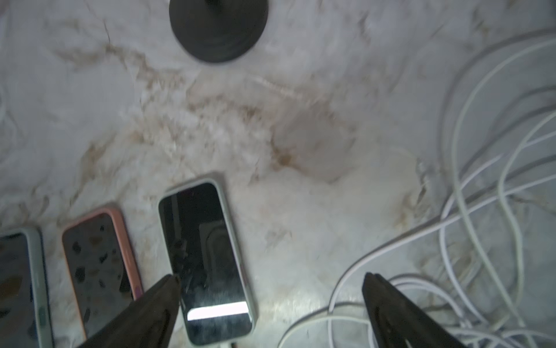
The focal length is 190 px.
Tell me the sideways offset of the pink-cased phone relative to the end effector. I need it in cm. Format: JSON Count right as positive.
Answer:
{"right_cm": -19.4}
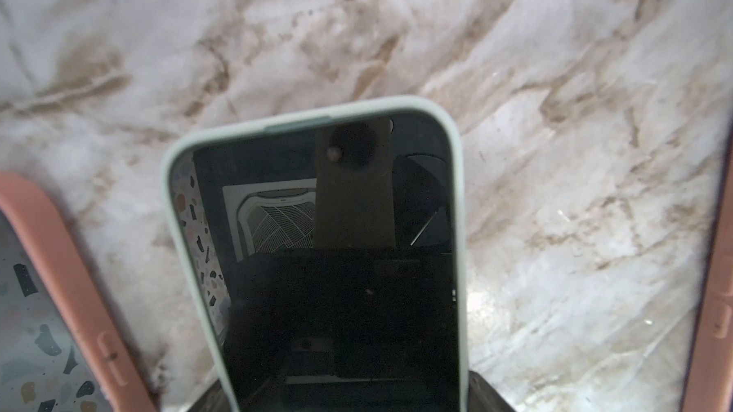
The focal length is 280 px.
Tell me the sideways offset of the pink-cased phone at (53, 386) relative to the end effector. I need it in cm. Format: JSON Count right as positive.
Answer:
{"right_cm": -8.6}
